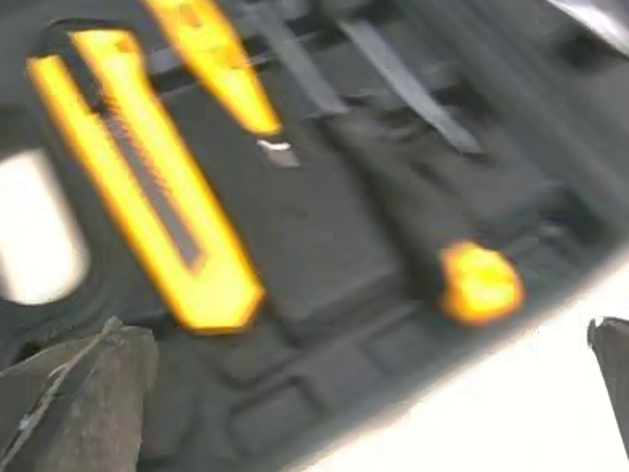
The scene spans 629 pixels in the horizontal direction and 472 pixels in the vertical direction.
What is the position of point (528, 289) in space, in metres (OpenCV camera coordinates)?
(0.062, 0.016, 0.180)

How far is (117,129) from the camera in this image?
21.4 cm

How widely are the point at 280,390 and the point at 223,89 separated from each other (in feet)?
0.356

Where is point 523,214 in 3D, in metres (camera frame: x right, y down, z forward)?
(0.065, -0.007, 0.195)

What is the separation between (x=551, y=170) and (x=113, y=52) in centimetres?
15.9

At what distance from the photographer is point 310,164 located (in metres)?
0.209

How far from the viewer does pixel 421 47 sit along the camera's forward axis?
9.16 inches

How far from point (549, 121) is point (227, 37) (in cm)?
11.9

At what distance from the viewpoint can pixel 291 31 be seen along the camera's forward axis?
243 mm

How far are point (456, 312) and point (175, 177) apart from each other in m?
0.097

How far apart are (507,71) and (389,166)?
5.6 centimetres

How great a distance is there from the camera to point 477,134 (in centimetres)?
21.3

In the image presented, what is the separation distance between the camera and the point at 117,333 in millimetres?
88

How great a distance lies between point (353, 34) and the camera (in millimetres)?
237

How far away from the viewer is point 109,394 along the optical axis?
79 millimetres

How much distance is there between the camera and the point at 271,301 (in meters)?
0.184

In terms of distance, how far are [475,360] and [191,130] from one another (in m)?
0.120

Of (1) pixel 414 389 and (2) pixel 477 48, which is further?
(2) pixel 477 48

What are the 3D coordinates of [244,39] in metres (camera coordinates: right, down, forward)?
(-0.026, -0.073, 0.240)

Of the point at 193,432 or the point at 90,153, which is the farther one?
the point at 90,153

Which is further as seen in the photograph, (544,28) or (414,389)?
(544,28)
